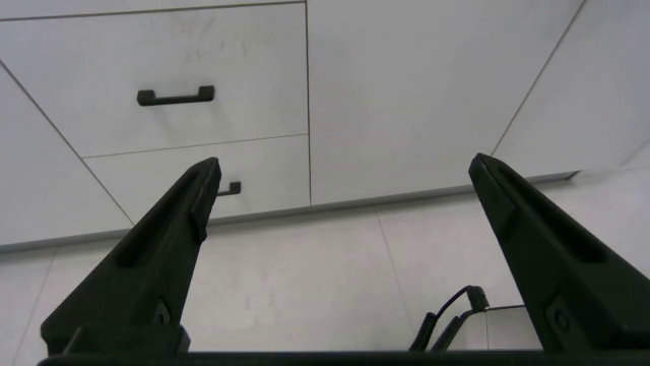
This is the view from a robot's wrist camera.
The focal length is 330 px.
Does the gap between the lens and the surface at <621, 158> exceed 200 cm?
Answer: no
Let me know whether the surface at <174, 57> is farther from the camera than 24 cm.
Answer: yes
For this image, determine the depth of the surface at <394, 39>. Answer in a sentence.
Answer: The surface at <394, 39> has a depth from the camera of 45.9 cm.
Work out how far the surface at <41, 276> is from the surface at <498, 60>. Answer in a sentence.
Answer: As the crow flies, the surface at <41, 276> to the surface at <498, 60> is 103.3 cm.
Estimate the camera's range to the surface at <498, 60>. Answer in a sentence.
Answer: The camera is separated from the surface at <498, 60> by 51.0 cm.
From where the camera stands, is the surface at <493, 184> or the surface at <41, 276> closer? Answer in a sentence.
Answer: Measured from the camera, the closer of the surface at <493, 184> and the surface at <41, 276> is the surface at <493, 184>.
